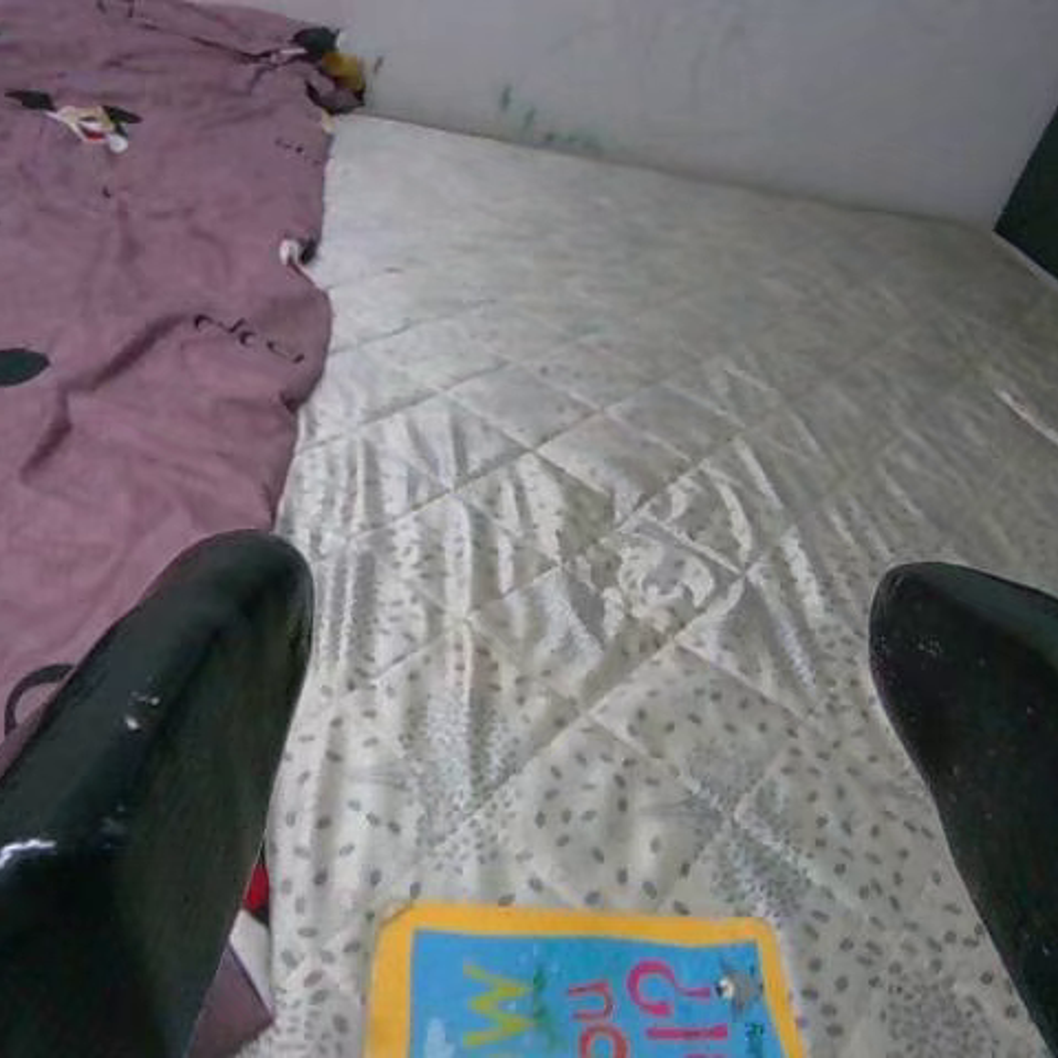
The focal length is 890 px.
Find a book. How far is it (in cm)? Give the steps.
Location: (472, 981)
Opposite edges: (373, 980), (785, 980)
Apparent size = 785 - 373 = 412 px
True size ≈ 18.7 cm
Depth = focal length × true size / apparent size = 890 × 18.7 / 412 = 40.4 cm
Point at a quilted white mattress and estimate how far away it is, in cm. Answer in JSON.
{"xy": [633, 419], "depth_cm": 77.1}
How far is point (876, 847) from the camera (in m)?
0.48
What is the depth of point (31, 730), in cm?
6.4
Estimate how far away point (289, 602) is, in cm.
9.4
